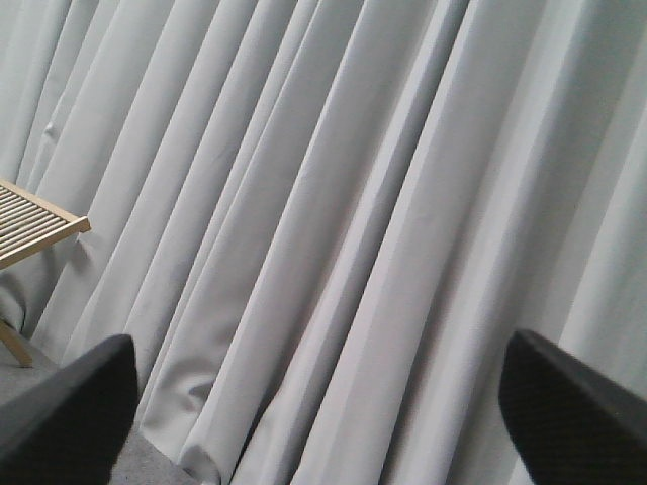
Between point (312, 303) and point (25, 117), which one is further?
point (25, 117)

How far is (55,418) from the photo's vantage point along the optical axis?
80 millimetres

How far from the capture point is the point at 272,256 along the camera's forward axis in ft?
2.285

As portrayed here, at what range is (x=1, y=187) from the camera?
1.067 metres

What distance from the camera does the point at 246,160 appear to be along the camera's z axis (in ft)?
2.555

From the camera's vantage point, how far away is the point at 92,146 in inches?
40.08

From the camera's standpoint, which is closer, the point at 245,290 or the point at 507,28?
the point at 507,28

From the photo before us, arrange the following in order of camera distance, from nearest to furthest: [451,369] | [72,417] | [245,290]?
[72,417] → [451,369] → [245,290]

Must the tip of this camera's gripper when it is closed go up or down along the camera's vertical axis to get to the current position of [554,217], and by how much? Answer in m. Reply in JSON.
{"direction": "up", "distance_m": 0.048}

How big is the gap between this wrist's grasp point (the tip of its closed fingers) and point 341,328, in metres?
0.543

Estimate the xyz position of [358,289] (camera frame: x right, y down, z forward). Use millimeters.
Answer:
(41, 76, 651)

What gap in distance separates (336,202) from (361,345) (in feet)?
0.713

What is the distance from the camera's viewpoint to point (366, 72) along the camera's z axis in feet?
2.309

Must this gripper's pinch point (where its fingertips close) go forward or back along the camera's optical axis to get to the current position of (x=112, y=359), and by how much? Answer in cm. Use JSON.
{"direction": "back", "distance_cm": 1.8}

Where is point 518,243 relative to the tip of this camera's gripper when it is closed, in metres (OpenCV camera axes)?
(0.217, -0.019, 0.449)

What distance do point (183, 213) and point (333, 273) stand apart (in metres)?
0.304

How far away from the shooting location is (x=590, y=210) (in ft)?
1.850

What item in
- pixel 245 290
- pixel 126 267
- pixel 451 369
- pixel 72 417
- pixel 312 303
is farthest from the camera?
pixel 126 267

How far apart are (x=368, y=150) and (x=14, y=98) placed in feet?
3.079

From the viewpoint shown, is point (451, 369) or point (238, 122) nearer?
point (451, 369)

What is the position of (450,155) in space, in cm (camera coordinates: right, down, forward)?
(15.4, -9.6, 61.8)

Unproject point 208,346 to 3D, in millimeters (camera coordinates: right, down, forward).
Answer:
(-183, 177, 767)

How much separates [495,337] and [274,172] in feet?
1.327

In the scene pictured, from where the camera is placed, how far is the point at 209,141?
83.5cm

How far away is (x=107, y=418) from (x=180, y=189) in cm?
80.4

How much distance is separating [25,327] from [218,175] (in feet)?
1.813

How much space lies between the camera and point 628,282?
494mm
